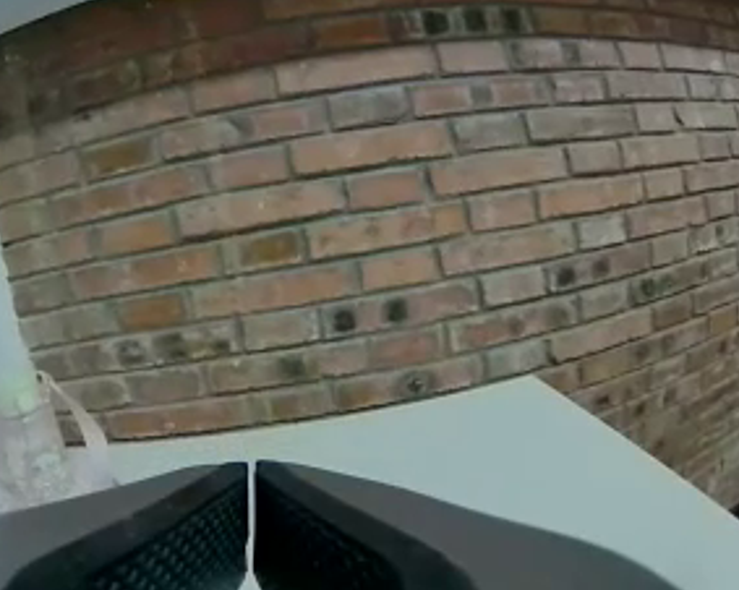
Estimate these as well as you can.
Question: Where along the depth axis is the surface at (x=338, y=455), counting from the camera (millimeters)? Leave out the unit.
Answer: 503

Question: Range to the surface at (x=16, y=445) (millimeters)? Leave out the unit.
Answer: 342

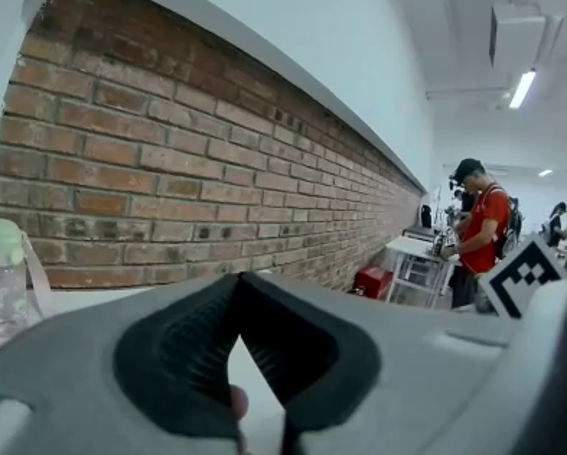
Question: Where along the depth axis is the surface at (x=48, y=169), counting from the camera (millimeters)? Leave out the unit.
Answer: 256

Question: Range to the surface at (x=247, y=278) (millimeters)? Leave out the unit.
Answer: 109

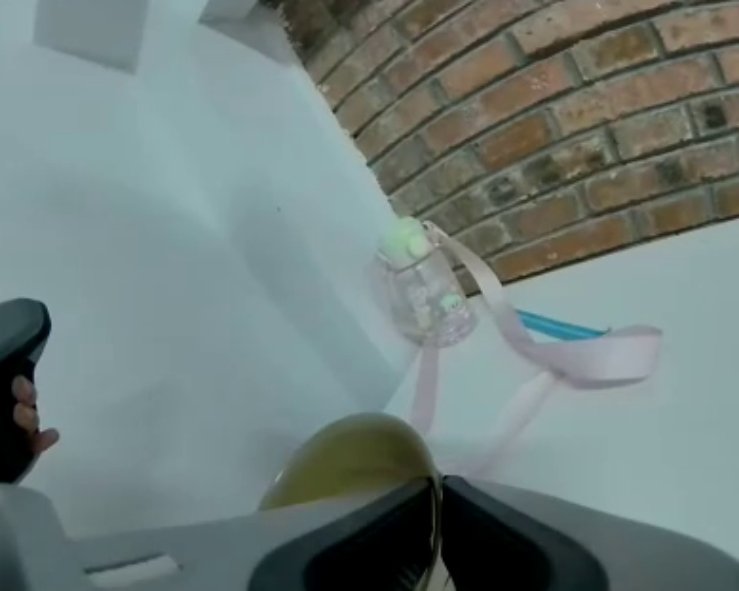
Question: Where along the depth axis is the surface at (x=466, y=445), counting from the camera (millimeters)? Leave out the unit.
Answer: 221

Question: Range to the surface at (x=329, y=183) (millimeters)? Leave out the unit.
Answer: 455

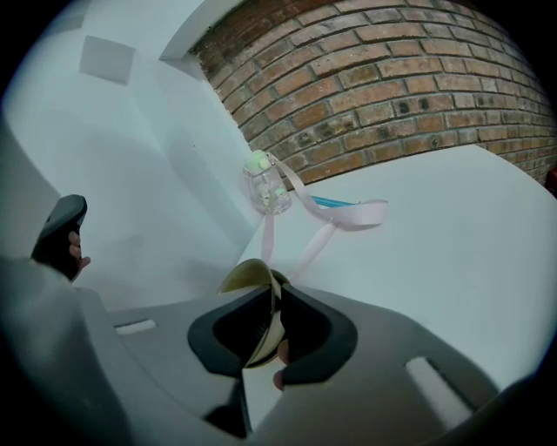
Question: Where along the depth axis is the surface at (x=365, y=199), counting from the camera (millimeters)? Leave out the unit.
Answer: 253

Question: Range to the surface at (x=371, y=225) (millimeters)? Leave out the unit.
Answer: 197

